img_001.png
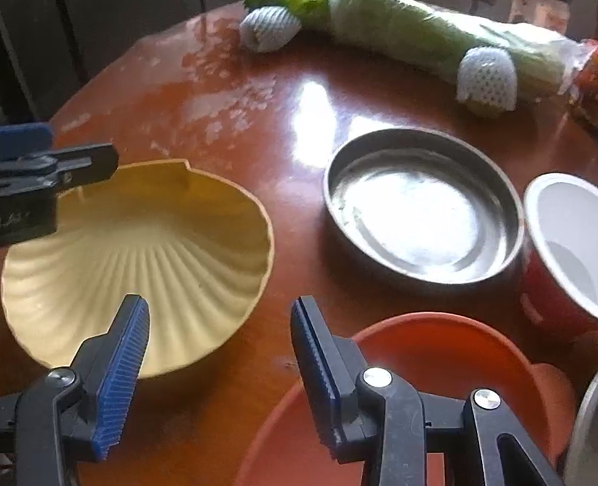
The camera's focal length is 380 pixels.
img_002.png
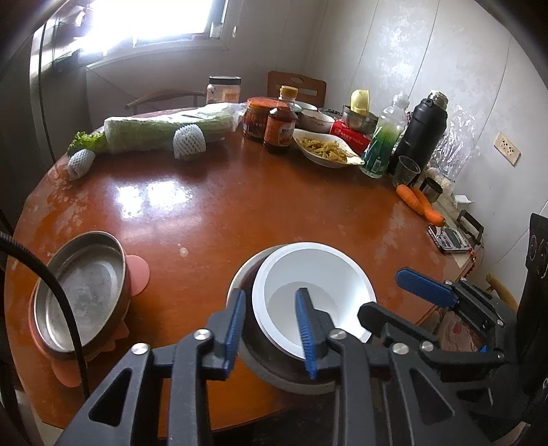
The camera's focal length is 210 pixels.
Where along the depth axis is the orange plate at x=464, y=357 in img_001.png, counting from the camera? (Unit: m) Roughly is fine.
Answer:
0.17 m.
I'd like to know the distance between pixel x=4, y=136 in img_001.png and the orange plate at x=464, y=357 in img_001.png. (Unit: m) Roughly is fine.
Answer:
0.26 m.
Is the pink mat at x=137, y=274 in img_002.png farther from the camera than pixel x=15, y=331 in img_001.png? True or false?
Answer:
True.
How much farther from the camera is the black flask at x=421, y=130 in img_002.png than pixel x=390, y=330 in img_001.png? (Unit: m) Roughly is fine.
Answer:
0.22 m.
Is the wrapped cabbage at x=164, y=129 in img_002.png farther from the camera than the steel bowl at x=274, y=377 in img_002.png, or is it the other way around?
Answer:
The wrapped cabbage.
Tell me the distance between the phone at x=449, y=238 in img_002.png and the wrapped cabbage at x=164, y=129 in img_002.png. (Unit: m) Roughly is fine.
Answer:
0.66 m.
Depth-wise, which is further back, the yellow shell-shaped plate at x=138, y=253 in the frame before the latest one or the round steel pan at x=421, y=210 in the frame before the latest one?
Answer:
The round steel pan.
